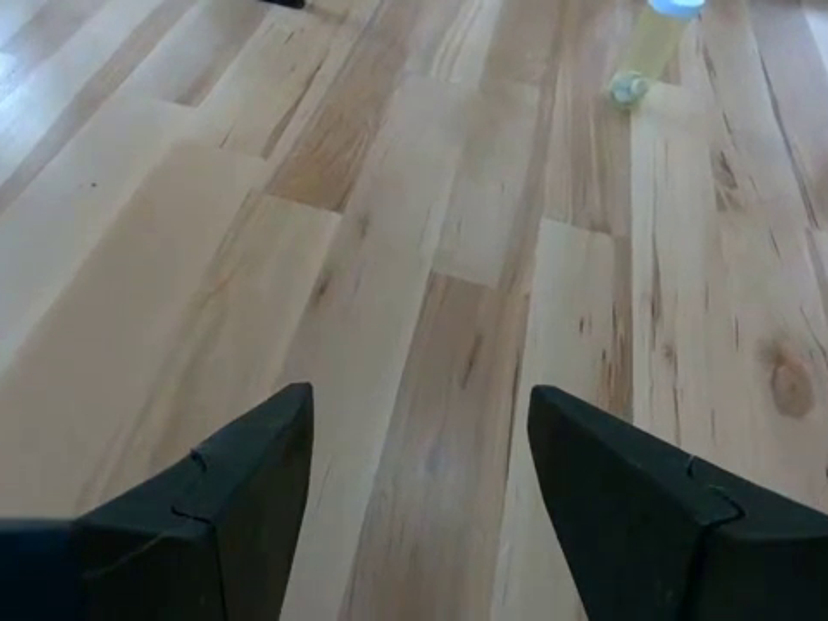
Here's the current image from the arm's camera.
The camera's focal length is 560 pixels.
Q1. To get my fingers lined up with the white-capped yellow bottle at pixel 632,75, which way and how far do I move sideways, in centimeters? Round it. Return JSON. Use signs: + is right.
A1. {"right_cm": 13}

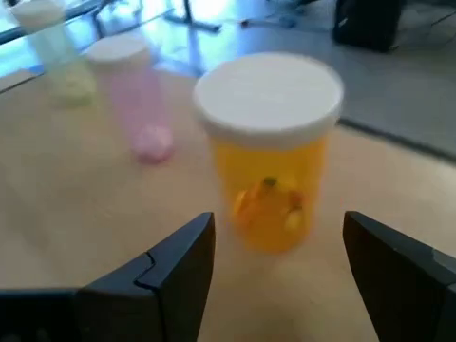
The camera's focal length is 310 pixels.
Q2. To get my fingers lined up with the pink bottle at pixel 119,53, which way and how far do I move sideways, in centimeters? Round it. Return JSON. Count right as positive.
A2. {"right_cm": -7}

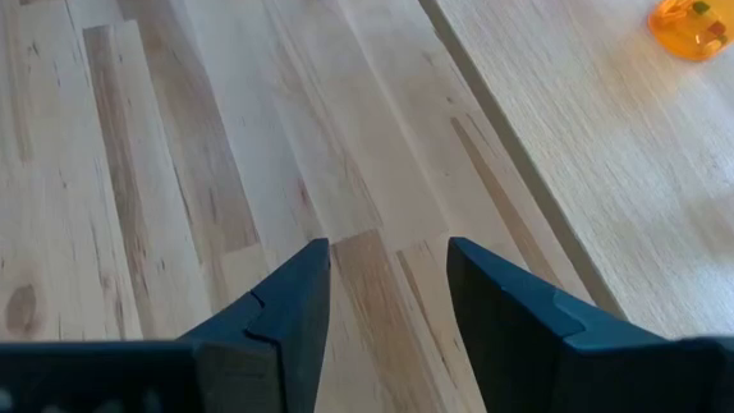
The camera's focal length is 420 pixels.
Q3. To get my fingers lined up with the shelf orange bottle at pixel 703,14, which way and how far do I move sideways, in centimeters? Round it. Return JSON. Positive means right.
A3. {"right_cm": 16}

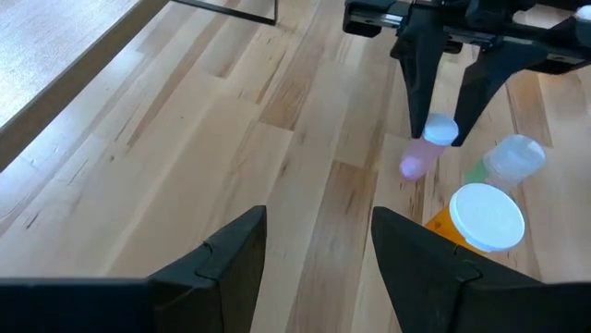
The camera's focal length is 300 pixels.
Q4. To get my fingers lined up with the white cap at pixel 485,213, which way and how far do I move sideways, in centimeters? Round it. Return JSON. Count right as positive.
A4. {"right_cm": 11}

